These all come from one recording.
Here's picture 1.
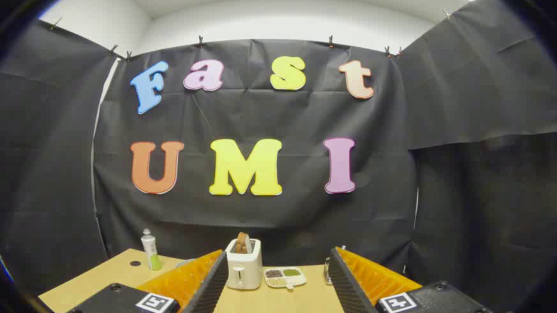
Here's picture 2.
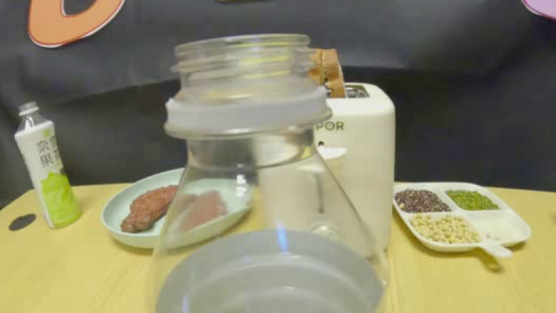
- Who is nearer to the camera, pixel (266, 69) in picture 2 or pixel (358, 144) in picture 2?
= pixel (266, 69) in picture 2
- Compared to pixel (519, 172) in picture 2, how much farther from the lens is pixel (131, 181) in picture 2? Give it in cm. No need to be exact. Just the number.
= 11
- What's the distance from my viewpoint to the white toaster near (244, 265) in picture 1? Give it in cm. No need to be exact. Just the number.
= 56
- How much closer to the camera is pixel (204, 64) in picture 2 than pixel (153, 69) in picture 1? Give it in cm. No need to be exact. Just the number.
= 90
